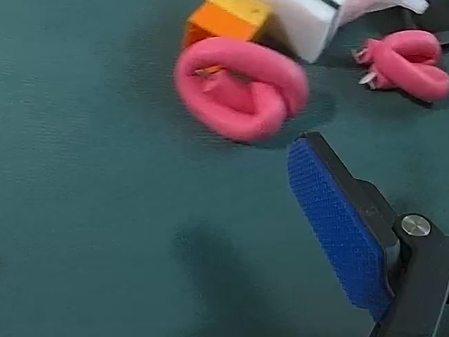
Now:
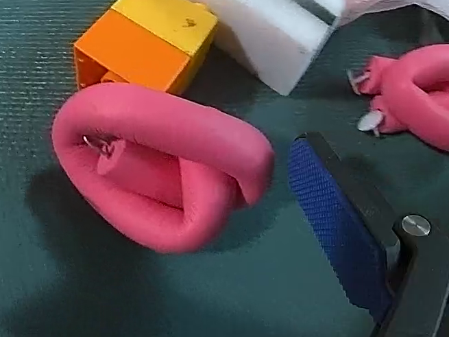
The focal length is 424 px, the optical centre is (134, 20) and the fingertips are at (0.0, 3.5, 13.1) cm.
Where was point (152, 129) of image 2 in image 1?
[242, 58]
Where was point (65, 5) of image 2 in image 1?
[170, 4]
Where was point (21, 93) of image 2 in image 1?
[145, 56]
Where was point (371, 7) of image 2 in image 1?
[367, 8]
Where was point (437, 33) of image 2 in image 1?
[417, 27]
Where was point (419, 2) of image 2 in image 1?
[399, 3]
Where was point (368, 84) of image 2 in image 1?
[366, 56]
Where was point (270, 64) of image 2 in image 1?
[302, 38]
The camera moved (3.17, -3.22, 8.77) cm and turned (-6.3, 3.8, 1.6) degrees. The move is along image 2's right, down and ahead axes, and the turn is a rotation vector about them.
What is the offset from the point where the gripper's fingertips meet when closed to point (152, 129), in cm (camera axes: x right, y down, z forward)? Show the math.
In image 1: (242, 58)
Lens distortion: small
Corrected for the turn = (242, 58) rotated by (6.3, -3.8, -1.6) degrees = (213, 8)
Shift in y = 8 - 129 = -121 px
Pixels from centre = 8 - 20 = -12 px
Depth = (focal length × move down - pixels from centre × move ahead) / shift = (424 × (-3.22) - (-12) × 8.77) / (-121) = (-1365.28 - (-105.24)) / (-121) = -1260.04 / (-121) = 10.4 cm
Right of the camera = (x - centre x) × depth / focal length = (152 - 134) × 10.4 / 424 = 0.4 cm
Down from the camera = (y - centre y) × depth / focal length = (129 - 20) × 10.4 / 424 = 2.7 cm
Offset = (right, down, depth) - fingertips = (0.4, 2.7, 10.4) - (0.0, 3.5, 13.1) = (0.4, -0.8, -2.7) cm
Between the fingers? maybe
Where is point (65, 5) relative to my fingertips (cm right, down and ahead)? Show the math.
In image 1: (170, 4)
Lens distortion: small
Corrected for the turn = (170, 4) rotated by (6.3, -3.8, -1.6) degrees = (141, -44)
Shift in x = 141 - 65 = 76 px
Pixels from centre = 141 - 134 = 7 px
Depth = (focal length × move right - pixels from centre × move ahead) / shift = (424 × 3.17 - 7 × 8.77) / 76 = (1344.08 - 61.39) / 76 = 1282.69 / 76 = 16.9 cm
Right of the camera = (x - centre x) × depth / focal length = (65 - 134) × 16.9 / 424 = -2.8 cm
Down from the camera = (y - centre y) × depth / focal length = (5 - 20) × 16.9 / 424 = -0.6 cm
Offset = (right, down, depth) - fingertips = (-2.8, -0.6, 16.9) - (0.0, 3.5, 13.1) = (-2.8, -4.1, 3.8) cm
Between the fingers? no
